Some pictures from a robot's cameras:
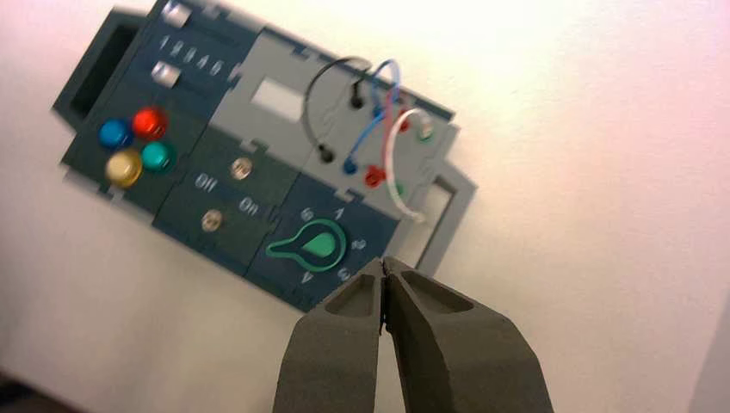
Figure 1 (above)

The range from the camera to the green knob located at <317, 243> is 320 mm.
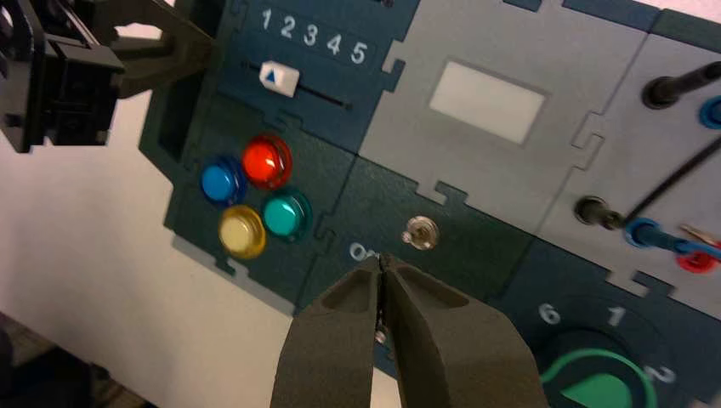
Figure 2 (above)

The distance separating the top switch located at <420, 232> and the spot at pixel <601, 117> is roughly 101 mm.
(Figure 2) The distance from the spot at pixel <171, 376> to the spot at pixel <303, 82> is 352 mm.
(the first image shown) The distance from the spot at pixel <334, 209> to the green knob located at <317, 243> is 34 mm.
